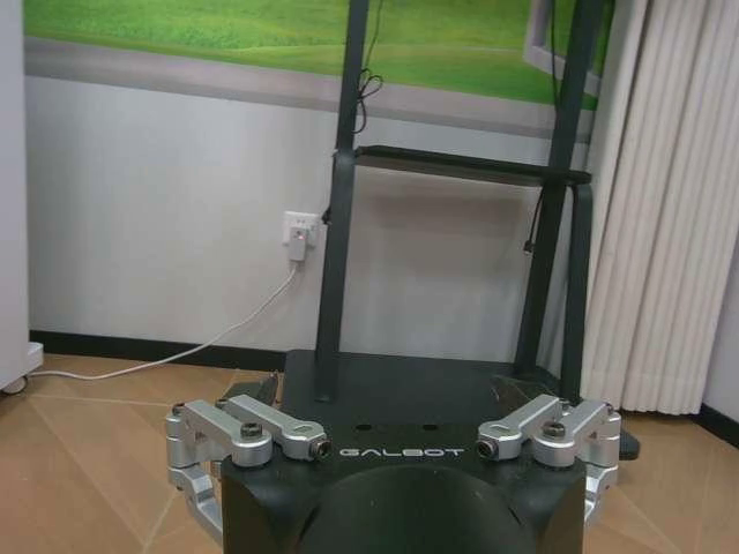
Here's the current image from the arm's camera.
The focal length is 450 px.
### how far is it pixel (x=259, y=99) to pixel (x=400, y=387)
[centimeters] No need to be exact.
Estimated: 76 cm.

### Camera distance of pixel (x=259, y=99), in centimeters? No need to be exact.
109 cm.

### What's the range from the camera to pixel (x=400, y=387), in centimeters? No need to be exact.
100 cm or so.

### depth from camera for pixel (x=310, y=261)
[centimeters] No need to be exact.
That's 117 cm.

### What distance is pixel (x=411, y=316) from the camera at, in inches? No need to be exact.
Its depth is about 48 in.

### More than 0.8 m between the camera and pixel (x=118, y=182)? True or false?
true

